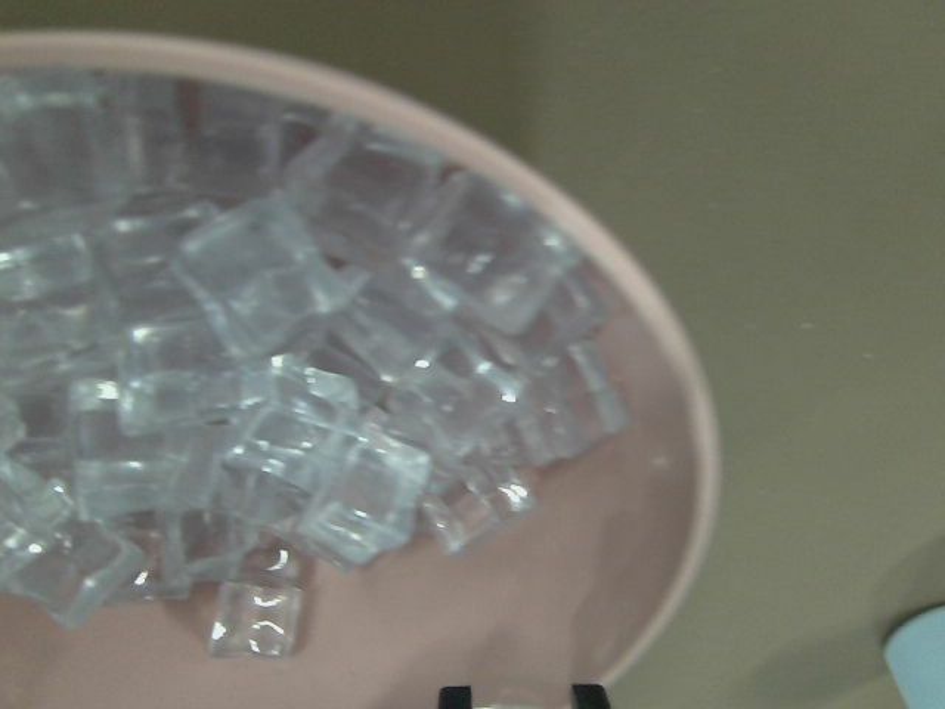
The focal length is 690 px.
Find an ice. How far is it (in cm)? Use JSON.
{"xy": [254, 269], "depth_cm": 13.7}
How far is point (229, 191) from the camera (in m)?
0.13
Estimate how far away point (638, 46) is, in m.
0.18
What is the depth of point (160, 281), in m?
0.14
